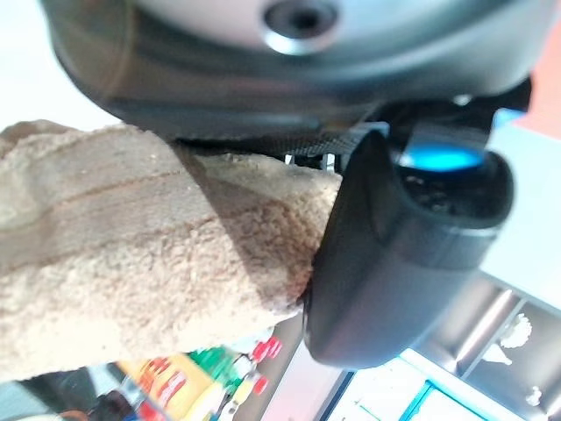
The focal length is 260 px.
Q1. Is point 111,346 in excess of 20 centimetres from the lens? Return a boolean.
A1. False

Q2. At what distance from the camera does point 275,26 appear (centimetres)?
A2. 4.1 centimetres.

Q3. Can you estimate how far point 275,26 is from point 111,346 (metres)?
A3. 0.096 metres.

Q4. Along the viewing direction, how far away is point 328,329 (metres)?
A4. 0.080 metres.

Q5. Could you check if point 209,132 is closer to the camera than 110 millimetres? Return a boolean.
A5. True

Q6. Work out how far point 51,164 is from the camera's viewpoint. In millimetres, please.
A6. 86 millimetres.

